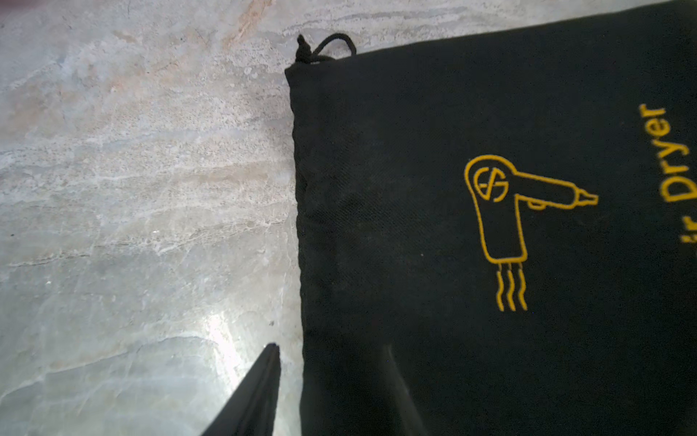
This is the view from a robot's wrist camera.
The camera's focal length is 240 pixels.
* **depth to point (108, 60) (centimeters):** 18
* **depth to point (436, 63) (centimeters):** 14
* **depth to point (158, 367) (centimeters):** 12
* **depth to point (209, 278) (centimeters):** 13
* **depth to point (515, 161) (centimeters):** 12
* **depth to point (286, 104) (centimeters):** 15
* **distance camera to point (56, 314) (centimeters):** 13
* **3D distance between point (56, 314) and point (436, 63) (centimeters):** 25
